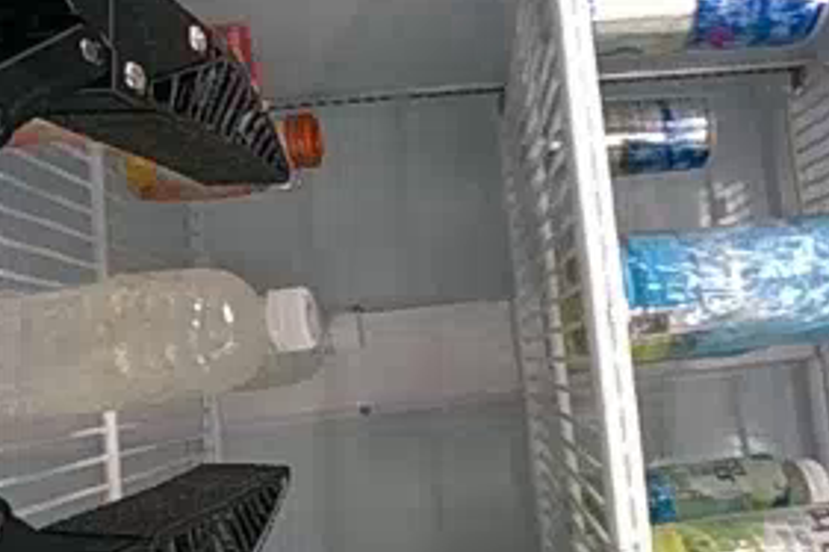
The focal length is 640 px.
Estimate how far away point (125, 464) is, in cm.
41.5
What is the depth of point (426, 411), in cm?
58.7
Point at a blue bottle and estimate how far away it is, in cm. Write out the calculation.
Position in the image: (809, 281)
Opposite edges: (794, 222), (805, 340)
Size in the image = √((805 - 794)² + (340 - 222)²) = 119 px
Real size ≈ 5.9 cm
Distance = focal length · real size / size in the image = 640 · 5.9 / 119 = 31.7 cm
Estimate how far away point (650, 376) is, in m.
0.60
